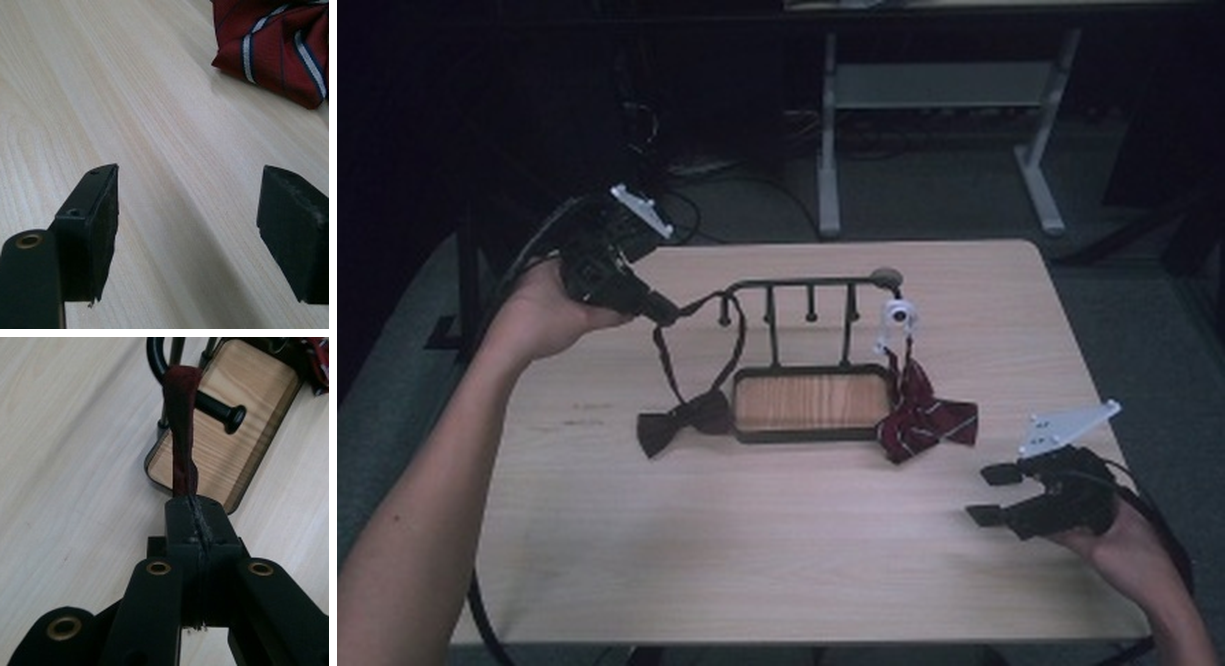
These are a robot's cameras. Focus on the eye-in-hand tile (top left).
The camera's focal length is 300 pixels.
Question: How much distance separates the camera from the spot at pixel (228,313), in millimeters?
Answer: 133mm

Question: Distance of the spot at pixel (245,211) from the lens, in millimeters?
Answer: 151mm

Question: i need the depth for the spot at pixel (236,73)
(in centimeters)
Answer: 17.5cm

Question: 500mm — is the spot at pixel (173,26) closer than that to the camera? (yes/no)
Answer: yes

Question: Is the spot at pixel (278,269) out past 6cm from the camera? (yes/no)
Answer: yes

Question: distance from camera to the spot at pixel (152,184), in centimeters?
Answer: 16.2cm

